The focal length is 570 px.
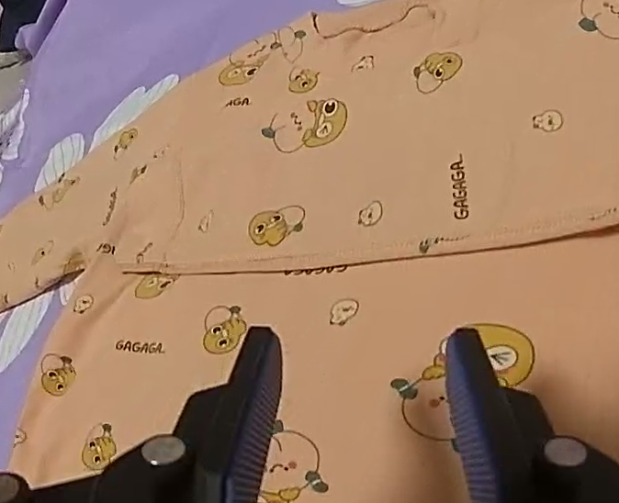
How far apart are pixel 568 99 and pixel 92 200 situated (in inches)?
12.42

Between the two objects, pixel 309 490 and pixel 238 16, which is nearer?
pixel 309 490

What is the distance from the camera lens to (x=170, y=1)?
0.512 meters

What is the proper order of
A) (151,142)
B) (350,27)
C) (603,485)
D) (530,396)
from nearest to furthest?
1. (603,485)
2. (530,396)
3. (350,27)
4. (151,142)

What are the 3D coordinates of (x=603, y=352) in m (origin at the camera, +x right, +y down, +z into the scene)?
(0.090, 0.033, 0.156)

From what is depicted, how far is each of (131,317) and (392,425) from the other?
0.163 m

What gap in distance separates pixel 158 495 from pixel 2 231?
1.514 ft

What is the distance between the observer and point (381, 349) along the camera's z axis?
0.202 m

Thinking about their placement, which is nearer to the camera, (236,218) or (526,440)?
(526,440)

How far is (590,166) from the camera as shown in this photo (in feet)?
0.622

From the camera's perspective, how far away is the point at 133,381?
26.1 centimetres

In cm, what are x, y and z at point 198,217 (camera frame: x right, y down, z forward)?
(-6.0, -1.8, 30.2)

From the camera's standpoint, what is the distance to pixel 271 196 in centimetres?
28.0

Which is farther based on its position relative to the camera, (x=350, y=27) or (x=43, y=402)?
(x=350, y=27)

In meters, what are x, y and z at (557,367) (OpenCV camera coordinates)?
(0.077, 0.038, 0.162)

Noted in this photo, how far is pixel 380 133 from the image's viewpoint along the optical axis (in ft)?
0.869

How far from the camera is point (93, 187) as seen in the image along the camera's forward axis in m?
0.396

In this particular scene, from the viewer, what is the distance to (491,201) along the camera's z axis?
0.686 ft

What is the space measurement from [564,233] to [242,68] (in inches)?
10.33

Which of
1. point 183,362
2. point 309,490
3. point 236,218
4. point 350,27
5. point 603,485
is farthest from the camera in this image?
point 350,27

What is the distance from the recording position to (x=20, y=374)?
328mm

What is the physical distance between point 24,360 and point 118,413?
125mm

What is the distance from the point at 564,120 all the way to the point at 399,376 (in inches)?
4.80
